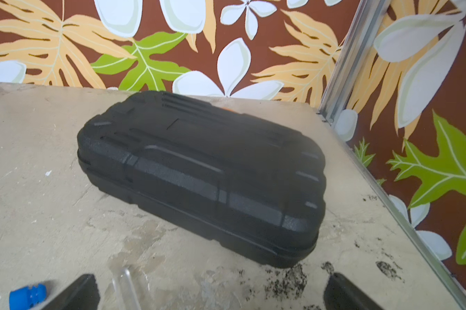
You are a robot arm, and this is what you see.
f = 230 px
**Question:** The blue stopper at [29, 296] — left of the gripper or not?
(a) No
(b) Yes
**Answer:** (b) Yes

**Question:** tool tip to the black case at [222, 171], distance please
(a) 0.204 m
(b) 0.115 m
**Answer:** (b) 0.115 m

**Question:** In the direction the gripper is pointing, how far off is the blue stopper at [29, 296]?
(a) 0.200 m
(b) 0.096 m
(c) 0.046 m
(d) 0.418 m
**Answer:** (c) 0.046 m

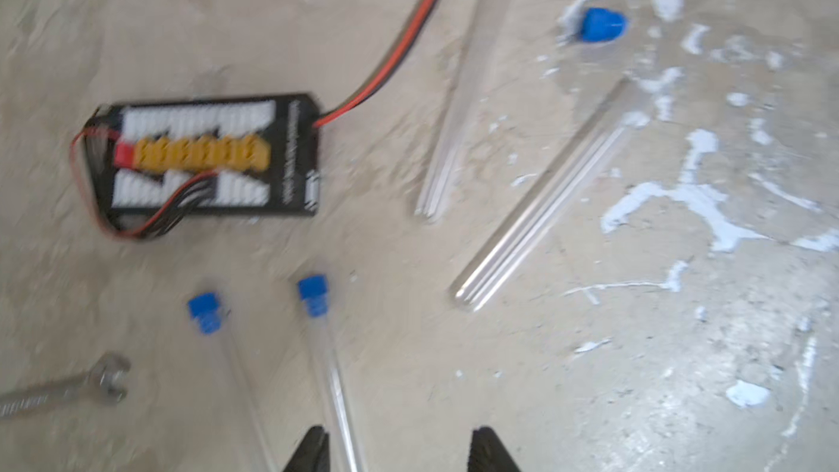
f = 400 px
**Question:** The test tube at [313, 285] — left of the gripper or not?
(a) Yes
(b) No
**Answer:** (a) Yes

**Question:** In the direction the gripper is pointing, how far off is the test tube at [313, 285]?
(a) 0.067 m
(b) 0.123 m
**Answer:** (b) 0.123 m

